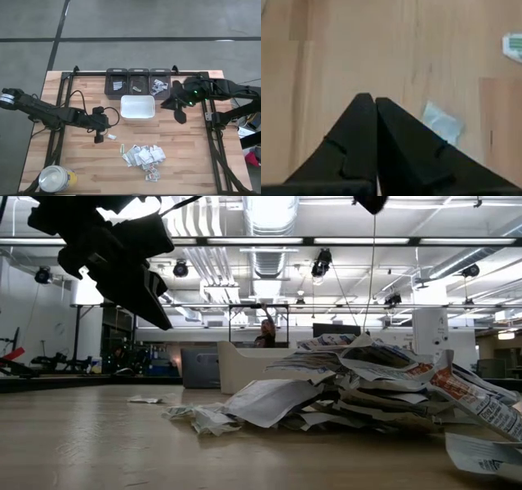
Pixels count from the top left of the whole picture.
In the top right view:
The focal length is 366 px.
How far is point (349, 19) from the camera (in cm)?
22.1
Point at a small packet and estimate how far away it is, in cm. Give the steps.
Location: (442, 122)
Opposite edges: (423, 112), (460, 135)
Size in pixels = √((460 - 423)² + (135 - 112)²) = 44 px
Physical size ≈ 2.3 cm
Depth = focal length × physical size / size in pixels = 366 × 2.3 / 44 = 19.1 cm
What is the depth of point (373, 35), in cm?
21.6
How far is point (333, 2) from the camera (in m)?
0.225
